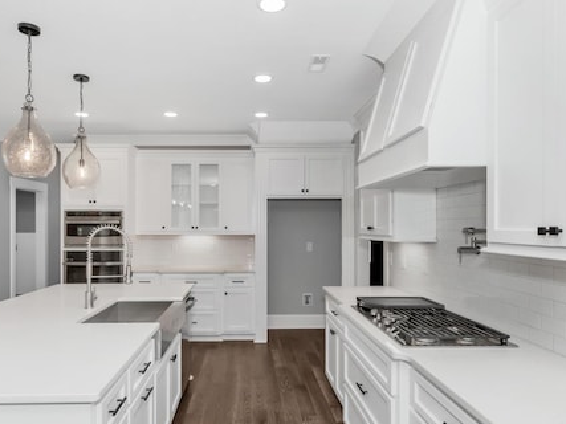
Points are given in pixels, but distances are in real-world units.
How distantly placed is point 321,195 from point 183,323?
2.56 metres

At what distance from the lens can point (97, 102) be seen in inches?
157

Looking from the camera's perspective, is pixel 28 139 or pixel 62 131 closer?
pixel 28 139

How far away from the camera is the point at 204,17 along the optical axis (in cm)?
243

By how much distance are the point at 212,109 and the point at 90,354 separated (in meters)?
3.11

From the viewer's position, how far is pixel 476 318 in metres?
2.41

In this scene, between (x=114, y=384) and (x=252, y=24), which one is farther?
(x=252, y=24)

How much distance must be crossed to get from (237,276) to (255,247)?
426 millimetres

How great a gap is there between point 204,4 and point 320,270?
410 cm

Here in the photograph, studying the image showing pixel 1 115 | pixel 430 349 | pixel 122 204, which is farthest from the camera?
pixel 122 204

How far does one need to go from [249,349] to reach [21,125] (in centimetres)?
333

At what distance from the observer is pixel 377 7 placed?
236 centimetres

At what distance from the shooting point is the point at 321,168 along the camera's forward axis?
5.16m

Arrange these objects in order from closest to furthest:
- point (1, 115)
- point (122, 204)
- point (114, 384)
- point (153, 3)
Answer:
point (114, 384) → point (153, 3) → point (1, 115) → point (122, 204)

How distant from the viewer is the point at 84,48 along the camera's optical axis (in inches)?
109

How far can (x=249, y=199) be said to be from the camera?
541 cm

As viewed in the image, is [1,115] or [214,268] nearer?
[1,115]

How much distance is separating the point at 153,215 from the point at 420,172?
156 inches

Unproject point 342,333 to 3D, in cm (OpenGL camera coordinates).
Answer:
(41, -86, -295)

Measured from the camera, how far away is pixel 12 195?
17.6 feet

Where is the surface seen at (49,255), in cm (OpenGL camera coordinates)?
(-345, -64, -596)

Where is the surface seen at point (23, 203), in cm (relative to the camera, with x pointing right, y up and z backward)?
(-407, 13, -631)

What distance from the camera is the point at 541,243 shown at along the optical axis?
1.43m
